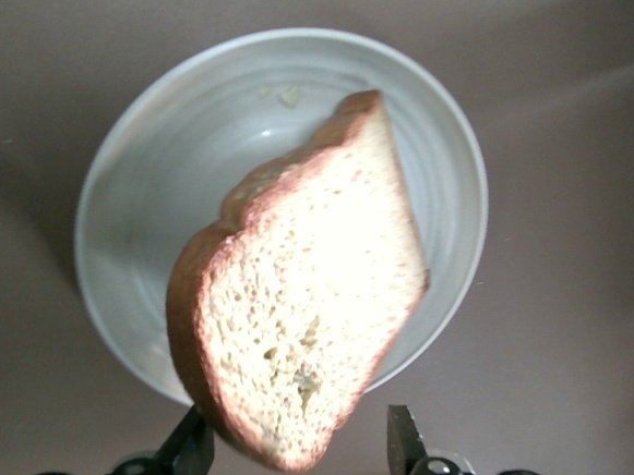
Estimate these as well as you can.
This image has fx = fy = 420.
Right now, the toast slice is 0.054 meters from the gripper tips.
